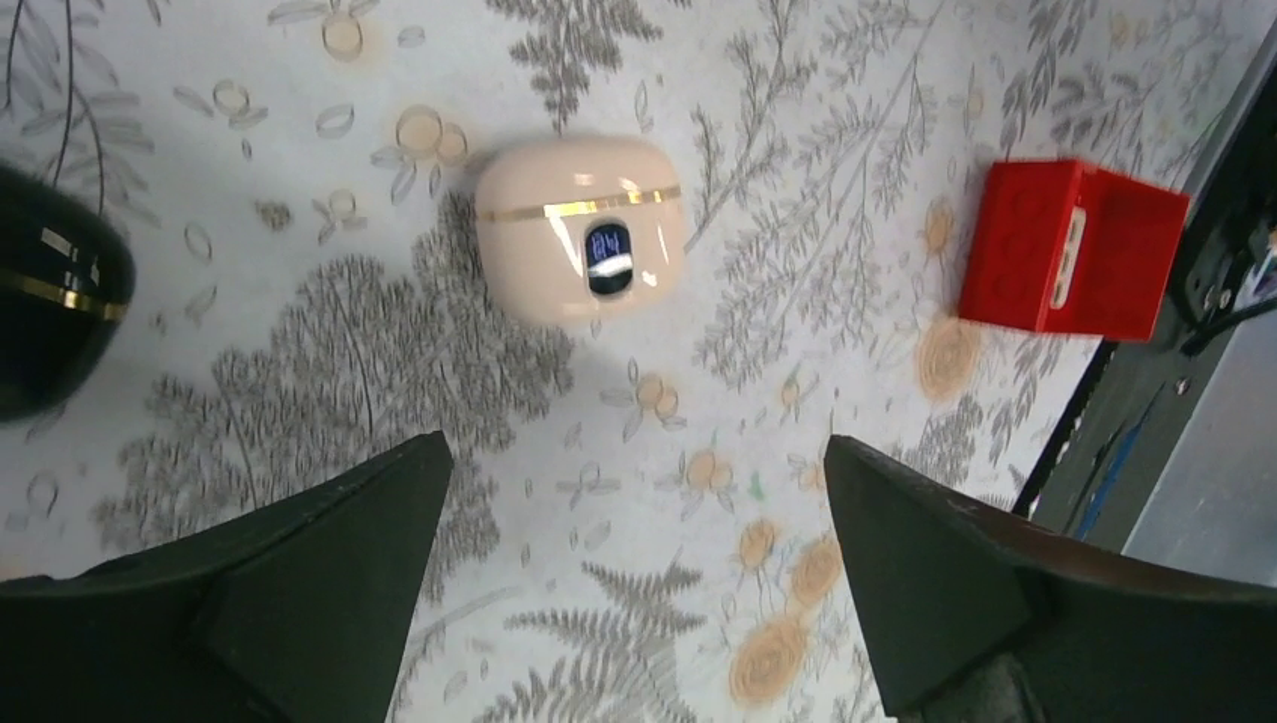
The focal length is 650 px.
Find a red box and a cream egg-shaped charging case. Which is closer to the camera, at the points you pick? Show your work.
Red box: pixel (1021, 294), depth ≈ 24.3 cm
Cream egg-shaped charging case: pixel (579, 204), depth ≈ 15.1 cm
Compare the depths: 15.1 < 24.3
Closer: cream egg-shaped charging case
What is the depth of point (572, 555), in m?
0.200
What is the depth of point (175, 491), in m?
0.143
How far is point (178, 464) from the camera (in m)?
0.142
